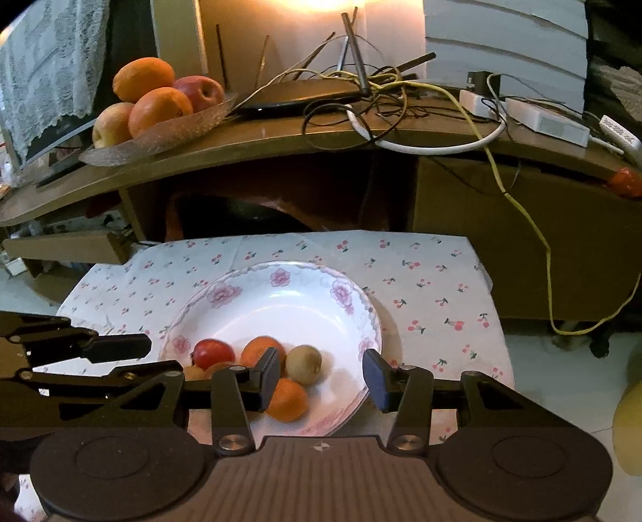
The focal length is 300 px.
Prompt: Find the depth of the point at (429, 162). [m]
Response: The point at (429, 162) sits about 0.283 m away.

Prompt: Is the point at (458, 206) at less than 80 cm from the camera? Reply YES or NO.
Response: YES.

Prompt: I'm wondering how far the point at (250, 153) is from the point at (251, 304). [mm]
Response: About 160 mm apart.

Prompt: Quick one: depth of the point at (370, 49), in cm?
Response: About 46.6 cm from the camera.

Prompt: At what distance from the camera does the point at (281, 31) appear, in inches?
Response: Around 18.5 in.

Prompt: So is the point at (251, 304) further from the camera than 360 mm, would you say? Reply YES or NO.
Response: NO.

